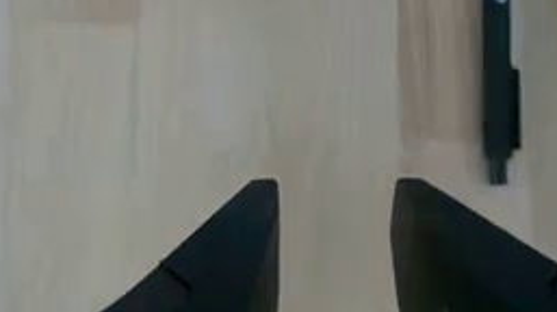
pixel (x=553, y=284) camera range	2.8 in
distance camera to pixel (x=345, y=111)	10.0 in
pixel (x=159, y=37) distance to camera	9.9 in
